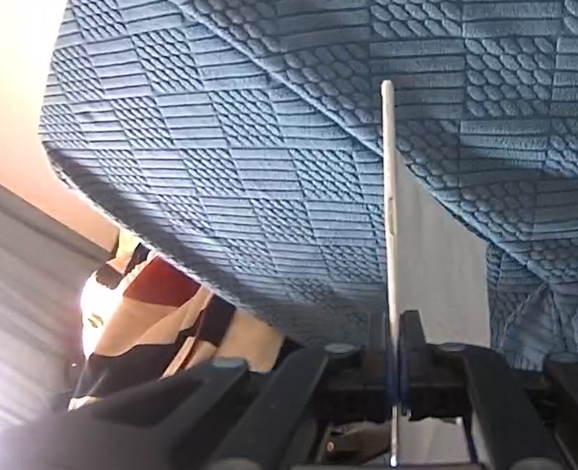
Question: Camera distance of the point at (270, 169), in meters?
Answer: 0.437

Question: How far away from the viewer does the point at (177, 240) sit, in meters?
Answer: 0.576

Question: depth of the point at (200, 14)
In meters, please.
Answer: 0.328

